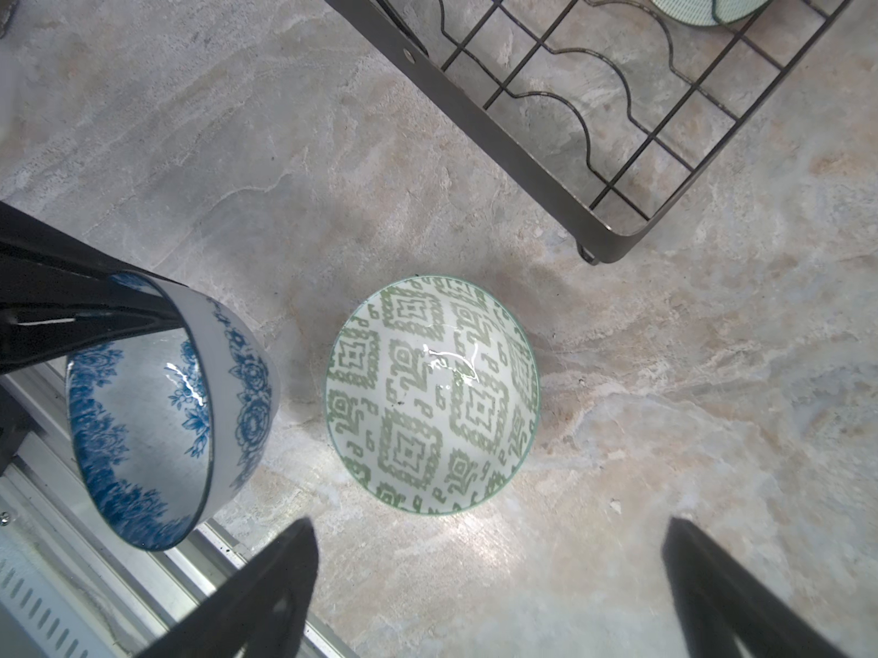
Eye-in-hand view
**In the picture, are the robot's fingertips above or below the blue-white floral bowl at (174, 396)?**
Below

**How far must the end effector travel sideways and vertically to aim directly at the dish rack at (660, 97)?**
Right by 11.3 centimeters, up by 10.6 centimeters

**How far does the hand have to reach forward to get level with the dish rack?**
21.4 centimeters

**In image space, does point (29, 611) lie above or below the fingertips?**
Below

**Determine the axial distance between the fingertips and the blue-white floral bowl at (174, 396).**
11.2 centimeters

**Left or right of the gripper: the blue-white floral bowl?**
Left

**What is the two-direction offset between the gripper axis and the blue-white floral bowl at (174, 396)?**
Left by 17.8 centimeters, down by 3.9 centimeters

